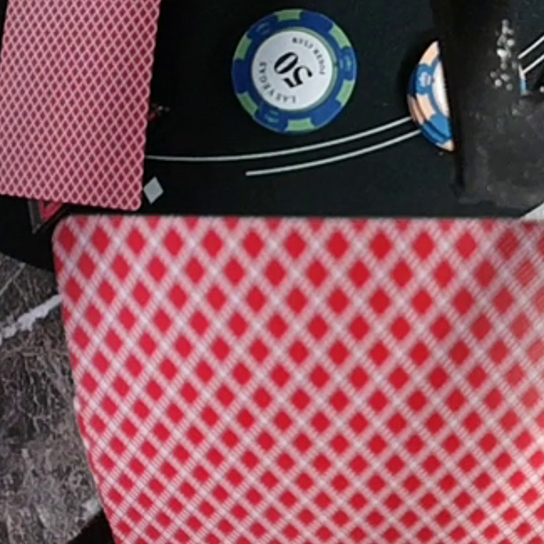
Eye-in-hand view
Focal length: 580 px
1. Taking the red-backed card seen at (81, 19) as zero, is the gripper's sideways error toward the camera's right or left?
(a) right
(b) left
a
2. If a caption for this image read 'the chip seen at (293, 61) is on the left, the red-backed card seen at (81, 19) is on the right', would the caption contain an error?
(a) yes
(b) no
a
